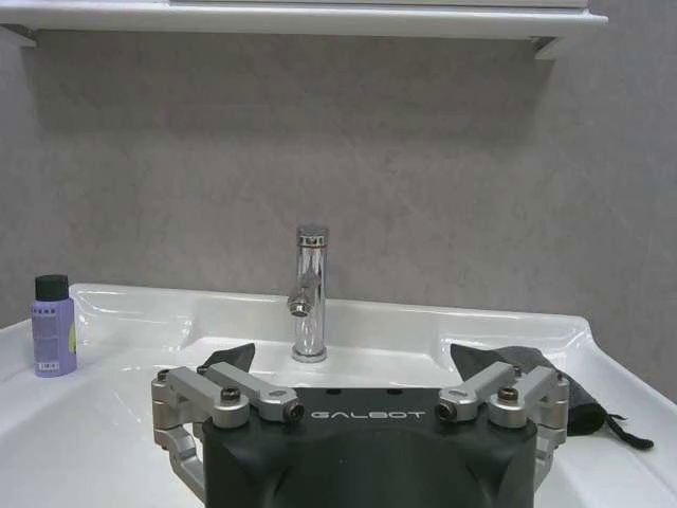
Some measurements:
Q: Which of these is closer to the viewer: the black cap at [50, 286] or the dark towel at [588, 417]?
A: dark towel
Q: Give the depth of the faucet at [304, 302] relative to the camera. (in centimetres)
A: 44.7
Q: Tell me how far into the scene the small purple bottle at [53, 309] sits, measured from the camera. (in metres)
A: 0.470
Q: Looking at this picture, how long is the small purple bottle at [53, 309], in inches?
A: 4.6
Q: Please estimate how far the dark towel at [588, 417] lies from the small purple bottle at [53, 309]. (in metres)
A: 0.589
